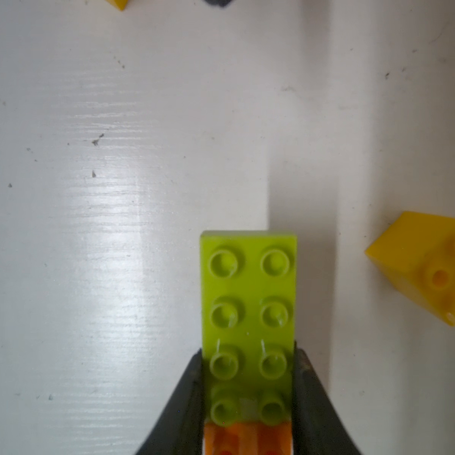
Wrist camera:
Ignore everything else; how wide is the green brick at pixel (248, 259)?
~2.9 cm.

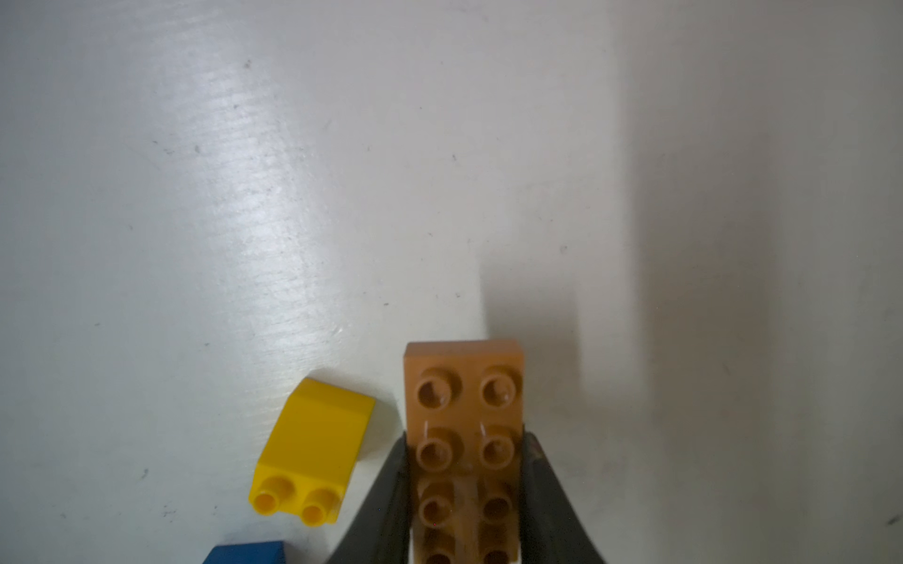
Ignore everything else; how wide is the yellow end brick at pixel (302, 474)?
~3.1 cm.

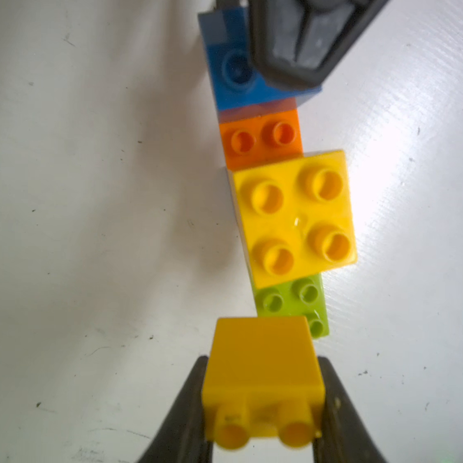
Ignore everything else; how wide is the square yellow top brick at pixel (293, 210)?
~3.8 cm.

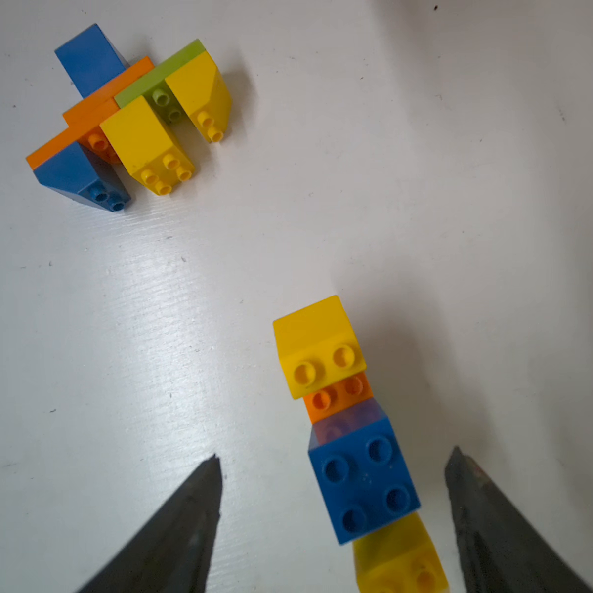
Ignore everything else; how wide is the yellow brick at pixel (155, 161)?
~3.5 cm.

